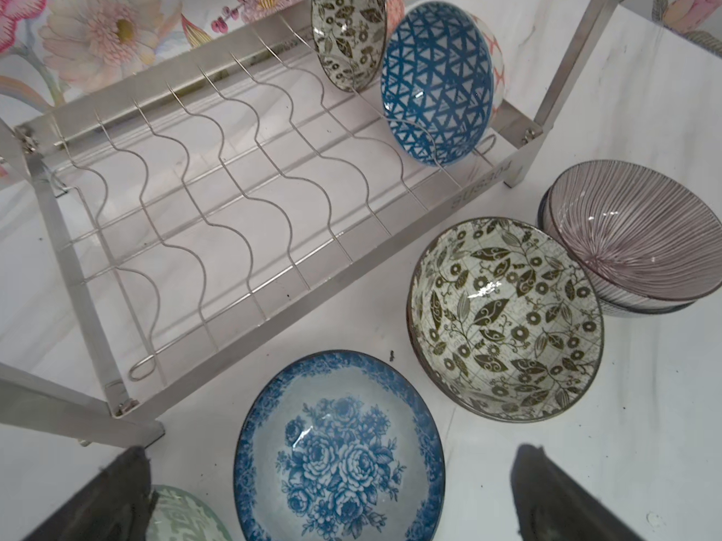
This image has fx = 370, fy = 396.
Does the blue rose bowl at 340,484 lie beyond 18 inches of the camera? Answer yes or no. No
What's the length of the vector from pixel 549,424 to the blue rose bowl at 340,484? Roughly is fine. Roughly 15 centimeters
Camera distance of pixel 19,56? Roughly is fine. Roughly 33 centimeters
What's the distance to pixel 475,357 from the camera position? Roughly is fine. Roughly 27 centimeters
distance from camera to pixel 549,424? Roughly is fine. Roughly 28 centimeters
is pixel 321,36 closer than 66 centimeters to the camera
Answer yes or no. Yes
